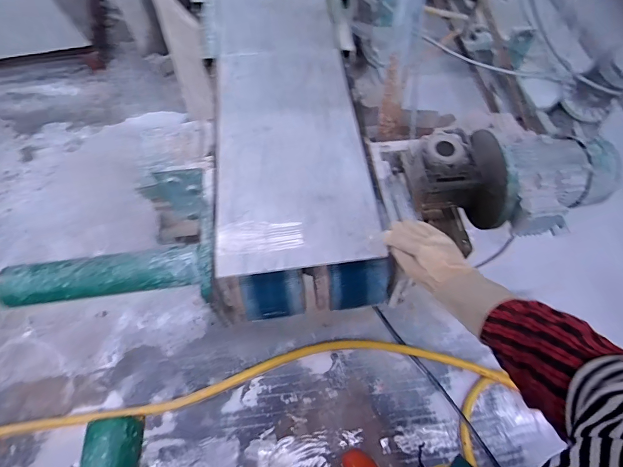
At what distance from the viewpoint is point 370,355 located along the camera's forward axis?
52.67 inches

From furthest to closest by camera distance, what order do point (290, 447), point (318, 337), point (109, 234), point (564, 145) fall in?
point (109, 234) → point (318, 337) → point (290, 447) → point (564, 145)

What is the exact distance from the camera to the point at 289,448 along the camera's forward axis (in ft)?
3.926

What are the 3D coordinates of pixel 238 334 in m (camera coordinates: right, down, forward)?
(-0.255, 0.363, 1.358)

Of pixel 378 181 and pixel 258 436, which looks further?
pixel 258 436

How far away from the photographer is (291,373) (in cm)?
129.9

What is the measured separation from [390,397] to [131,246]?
1.164 m

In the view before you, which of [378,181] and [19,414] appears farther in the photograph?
[19,414]

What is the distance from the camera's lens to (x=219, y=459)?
3.882ft

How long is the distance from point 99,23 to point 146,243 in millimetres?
1364

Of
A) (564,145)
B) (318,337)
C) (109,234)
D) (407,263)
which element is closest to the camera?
(407,263)

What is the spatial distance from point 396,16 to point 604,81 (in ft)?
4.097

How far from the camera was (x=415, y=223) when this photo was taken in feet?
2.258

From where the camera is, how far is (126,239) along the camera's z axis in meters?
1.585

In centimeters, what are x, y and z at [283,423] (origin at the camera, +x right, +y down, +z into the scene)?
(-8.7, 62.1, 123.2)

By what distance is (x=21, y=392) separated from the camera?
1301 mm

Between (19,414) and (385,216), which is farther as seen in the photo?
(19,414)

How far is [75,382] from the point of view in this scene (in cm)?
131.5

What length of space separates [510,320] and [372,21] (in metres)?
0.935

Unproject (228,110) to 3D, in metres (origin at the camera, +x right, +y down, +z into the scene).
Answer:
(-0.182, -0.275, 0.852)

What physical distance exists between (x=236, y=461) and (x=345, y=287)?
0.809 meters

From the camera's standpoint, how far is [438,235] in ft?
2.092

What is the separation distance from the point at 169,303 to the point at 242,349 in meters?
0.330
